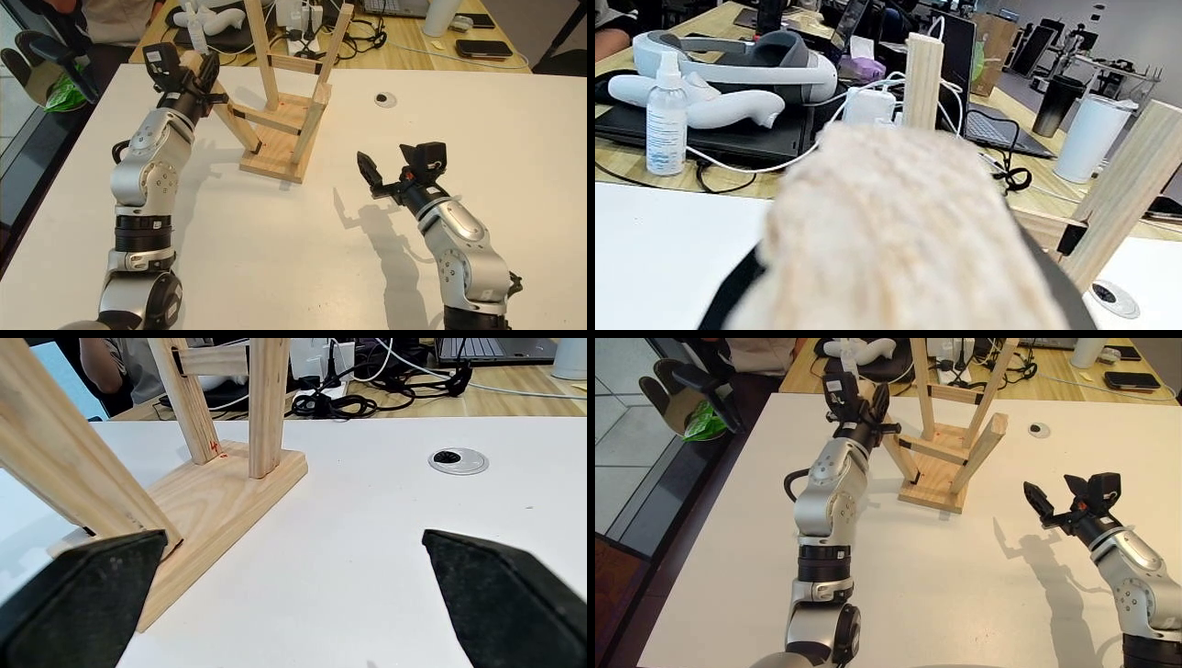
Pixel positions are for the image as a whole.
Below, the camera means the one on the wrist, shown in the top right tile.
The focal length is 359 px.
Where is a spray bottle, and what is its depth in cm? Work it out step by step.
Pixel: (665, 123)
Edges: (665, 52), (665, 175)
Span in pixels = 175 - 52 = 123 px
Actual span ≈ 13.2 cm
Distance from the camera = focal length * actual span / span in pixels = 359 * 13.2 / 123 = 38.5 cm
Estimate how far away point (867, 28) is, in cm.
106.4
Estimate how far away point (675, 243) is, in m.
0.318
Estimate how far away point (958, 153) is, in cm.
9.7
